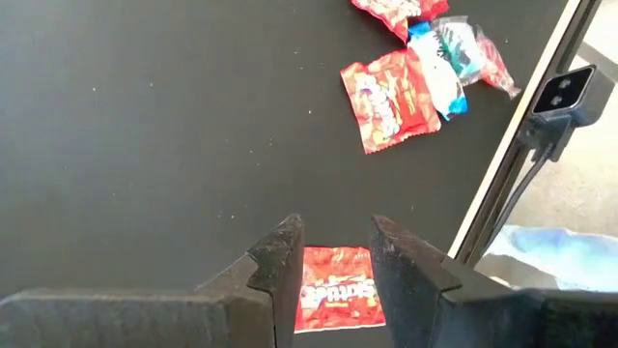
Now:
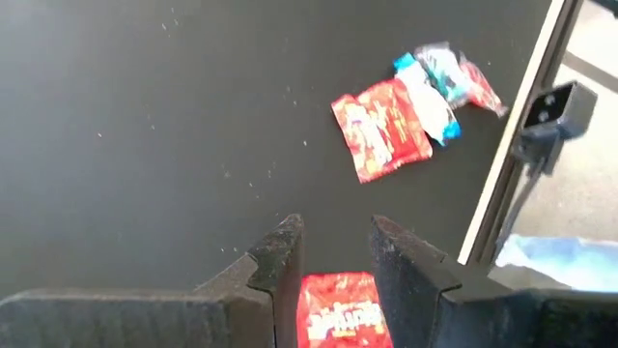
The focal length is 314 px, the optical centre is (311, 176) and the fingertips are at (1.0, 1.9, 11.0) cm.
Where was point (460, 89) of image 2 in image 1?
[474, 66]
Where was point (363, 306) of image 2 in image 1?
[357, 280]
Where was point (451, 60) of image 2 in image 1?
[468, 35]
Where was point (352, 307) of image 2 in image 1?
[347, 281]
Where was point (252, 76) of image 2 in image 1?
[260, 36]
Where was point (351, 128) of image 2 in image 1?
[360, 97]
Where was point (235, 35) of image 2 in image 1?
out of view
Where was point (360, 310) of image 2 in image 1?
[354, 284]
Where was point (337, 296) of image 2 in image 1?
[332, 268]
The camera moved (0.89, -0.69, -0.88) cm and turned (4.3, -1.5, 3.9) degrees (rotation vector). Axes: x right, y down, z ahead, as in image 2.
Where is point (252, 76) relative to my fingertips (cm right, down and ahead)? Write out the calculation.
Same point in image 1: (260, 36)
Lens distortion: small
Without the rotation = (260, 36) rotated by (-4.3, 1.5, -3.9) degrees = (261, 67)
Parallax in x = 261 - 252 = 9 px, too small to triangulate
Depth by eye: about 28.9 cm
Right of the camera = (x - centre x) * depth / focal length = (252 - 311) * 28.9 / 314 = -5.4 cm
Down from the camera = (y - centre y) * depth / focal length = (76 - 176) * 28.9 / 314 = -9.2 cm
Offset = (right, down, depth) - fingertips = (-5.4, -9.2, 28.9) - (1.0, 1.9, 11.0) = (-6.4, -11.1, 17.9) cm
Between the fingers? no
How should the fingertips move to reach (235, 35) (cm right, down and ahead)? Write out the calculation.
Same point in image 1: out of view, so can't triangulate
Depth by eye: about 29.3 cm
Right of the camera = (x - centre x) * depth / focal length = (235 - 311) * 29.3 / 314 = -7.1 cm
Down from the camera = (y - centre y) * depth / focal length = (35 - 176) * 29.3 / 314 = -13.2 cm
Offset = (right, down, depth) - fingertips = (-7.1, -13.2, 29.3) - (1.0, 1.9, 11.0) = (-8.1, -15.1, 18.3) cm
Between the fingers? no
